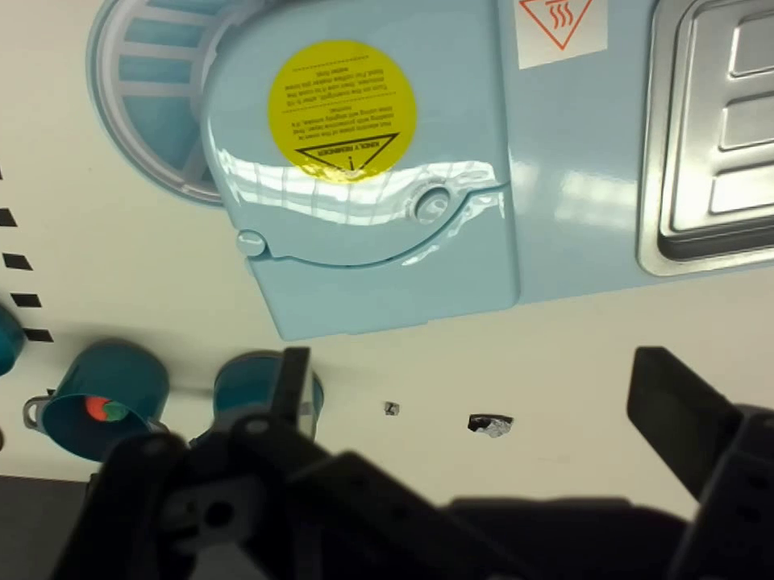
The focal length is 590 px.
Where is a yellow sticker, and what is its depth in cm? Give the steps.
Pixel: (341, 99)
Edges: (268, 111), (416, 111)
Span in pixels = 416 - 268 = 148 px
Actual span ≈ 6.4 cm
Depth = focal length * actual span / span in pixels = 590 * 6.4 / 148 = 25.5 cm
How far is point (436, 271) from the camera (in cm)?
30.9
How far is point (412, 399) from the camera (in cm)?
67.9
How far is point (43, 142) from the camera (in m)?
0.499
